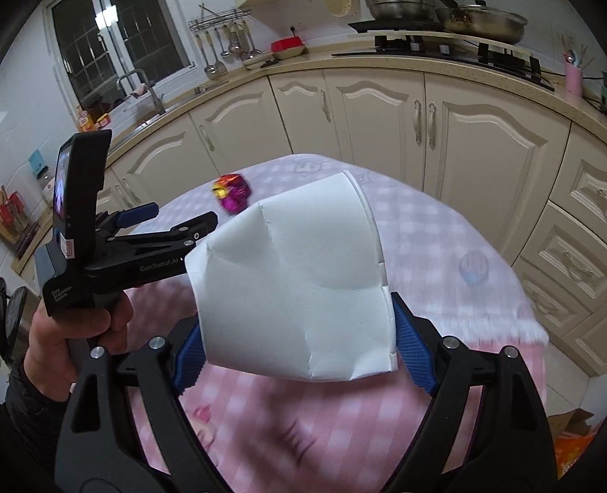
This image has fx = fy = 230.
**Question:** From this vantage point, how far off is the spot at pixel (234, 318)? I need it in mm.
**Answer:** 86 mm

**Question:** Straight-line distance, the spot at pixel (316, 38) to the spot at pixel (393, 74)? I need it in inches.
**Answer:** 43.7 in

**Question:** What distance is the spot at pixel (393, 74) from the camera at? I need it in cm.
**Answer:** 52.0 cm

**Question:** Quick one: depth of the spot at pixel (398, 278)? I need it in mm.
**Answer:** 160 mm

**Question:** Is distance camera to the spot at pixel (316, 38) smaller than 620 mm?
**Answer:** no

